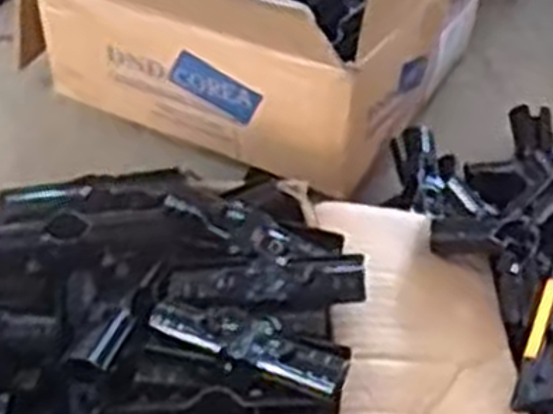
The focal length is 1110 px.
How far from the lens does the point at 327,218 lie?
0.829m

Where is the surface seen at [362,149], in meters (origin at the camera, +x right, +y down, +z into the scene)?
(0.073, -0.048, 0.936)

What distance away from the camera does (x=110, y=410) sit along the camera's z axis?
709 millimetres

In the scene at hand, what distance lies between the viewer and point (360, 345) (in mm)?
764

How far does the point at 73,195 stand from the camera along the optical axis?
2.632 ft

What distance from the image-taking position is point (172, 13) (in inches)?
35.80

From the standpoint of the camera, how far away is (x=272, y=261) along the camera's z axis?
76.2cm

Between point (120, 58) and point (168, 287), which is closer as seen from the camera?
point (168, 287)

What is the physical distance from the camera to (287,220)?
0.829 m

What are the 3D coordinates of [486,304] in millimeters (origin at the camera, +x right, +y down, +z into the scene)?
(156, 73, 821)

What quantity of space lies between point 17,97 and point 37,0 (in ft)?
0.417

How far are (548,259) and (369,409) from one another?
7.24 inches

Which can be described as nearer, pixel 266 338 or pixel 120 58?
pixel 266 338

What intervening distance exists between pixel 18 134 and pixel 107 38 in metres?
0.164

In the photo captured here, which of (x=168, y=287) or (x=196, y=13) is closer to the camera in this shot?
(x=168, y=287)

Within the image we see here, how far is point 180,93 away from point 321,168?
0.141 metres

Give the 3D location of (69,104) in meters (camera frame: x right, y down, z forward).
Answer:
(-0.202, -0.101, 1.101)

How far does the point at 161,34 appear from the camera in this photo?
93.1 cm

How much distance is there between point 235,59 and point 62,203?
20.2 centimetres

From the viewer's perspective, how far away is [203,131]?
0.991 metres

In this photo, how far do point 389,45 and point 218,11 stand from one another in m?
0.139
